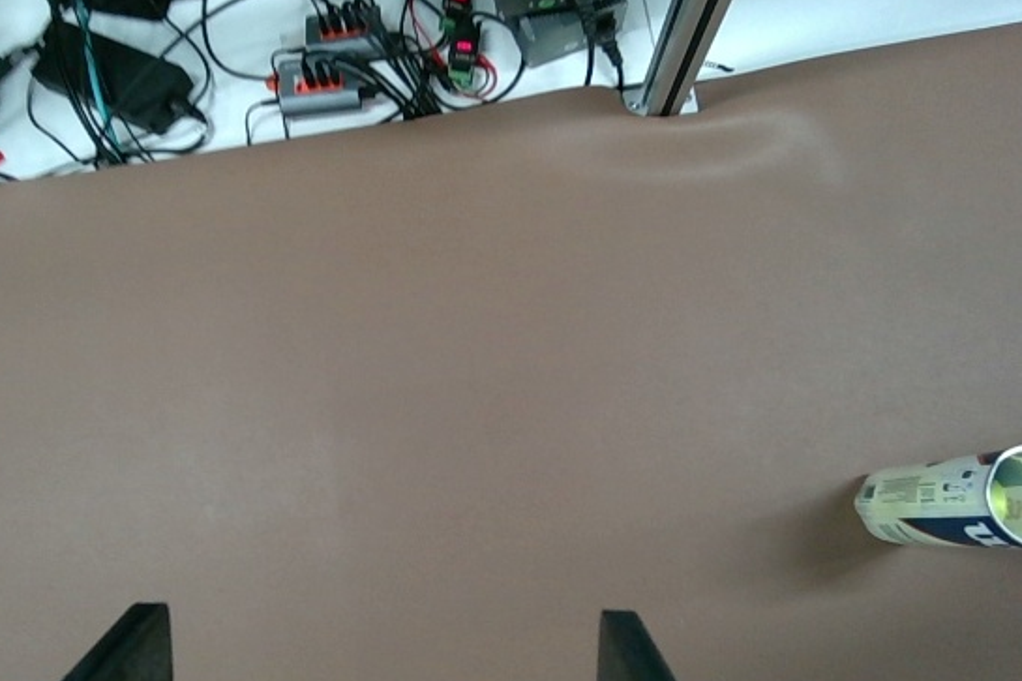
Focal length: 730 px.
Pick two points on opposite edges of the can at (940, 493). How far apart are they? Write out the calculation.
Actual span ≈ 7.0 cm
Edges: (940, 462), (940, 544)
Apparent span = 544 - 462 = 82 px
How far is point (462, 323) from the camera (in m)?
0.796
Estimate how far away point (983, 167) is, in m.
0.785
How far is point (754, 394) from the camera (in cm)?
75.7
